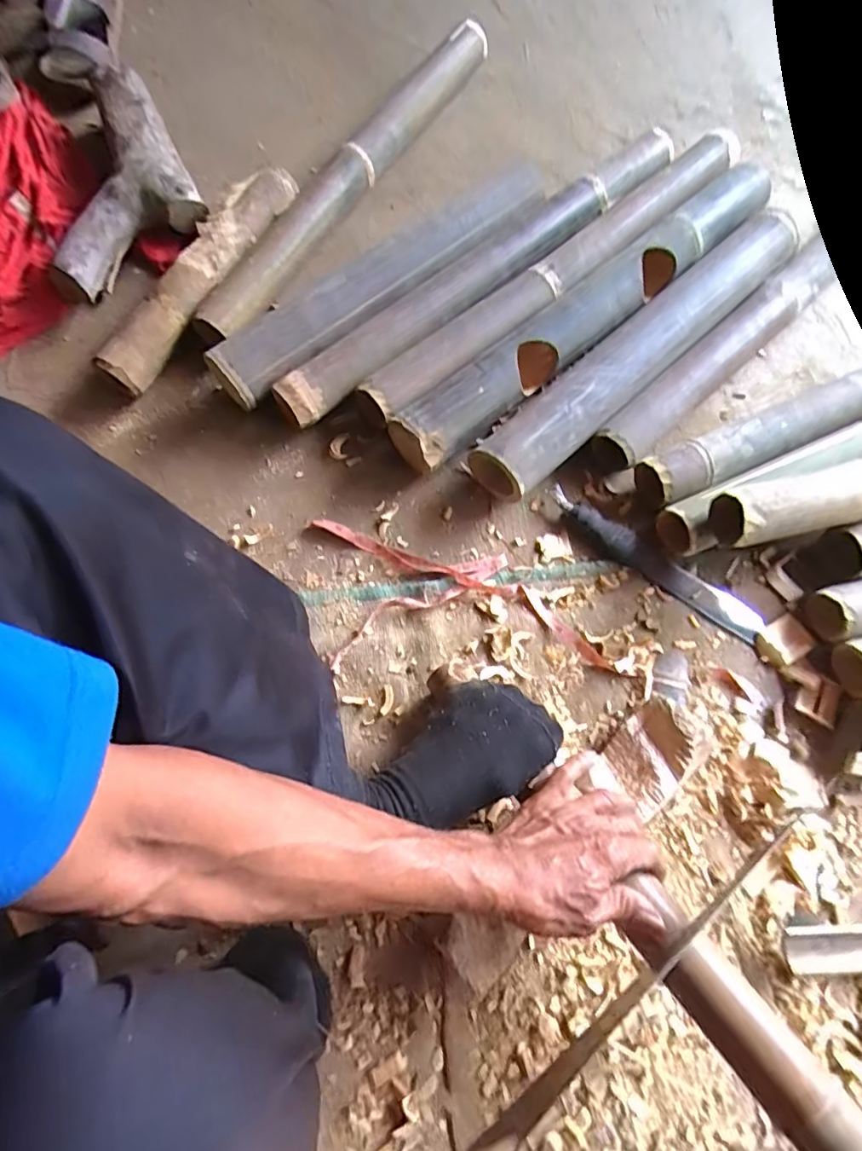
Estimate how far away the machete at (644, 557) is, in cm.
62.7
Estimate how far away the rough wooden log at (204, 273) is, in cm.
67.7
